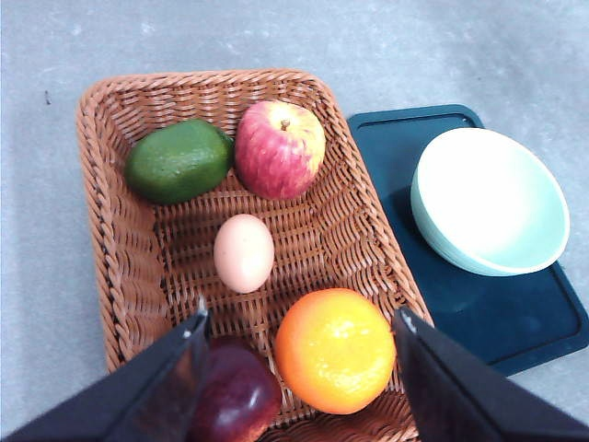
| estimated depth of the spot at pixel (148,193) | 12 inches |
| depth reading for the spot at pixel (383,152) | 17 inches |
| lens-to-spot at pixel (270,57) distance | 18 inches |
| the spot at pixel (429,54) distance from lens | 20 inches |
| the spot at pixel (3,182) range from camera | 13 inches |
